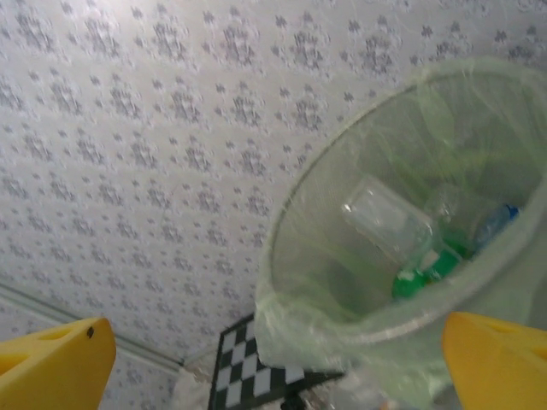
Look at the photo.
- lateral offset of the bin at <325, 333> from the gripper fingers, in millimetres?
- Right 33 millimetres.
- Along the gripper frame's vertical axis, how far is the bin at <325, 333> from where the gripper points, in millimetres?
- Down 101 millimetres.
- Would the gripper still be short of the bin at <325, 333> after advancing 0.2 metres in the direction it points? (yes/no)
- No.
